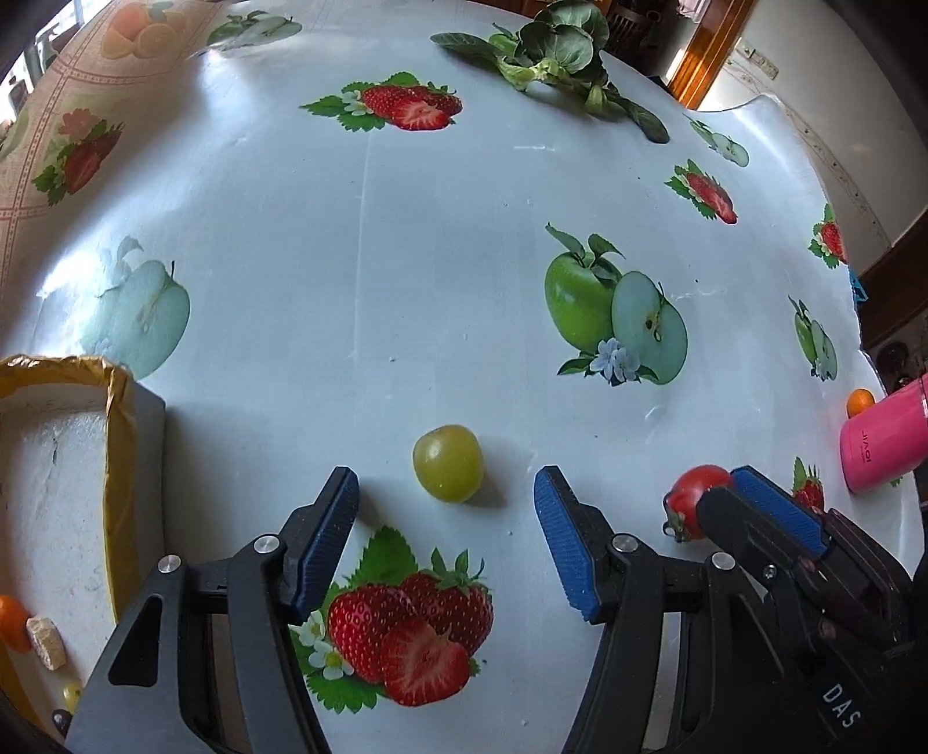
<question>need distance the tomato at (691, 500) to the green grape at (449, 478)
[mm]</question>
<answer>91 mm</answer>
<question>Please work out how wide the green grape at (449, 478) is. [mm]</question>
<answer>24 mm</answer>
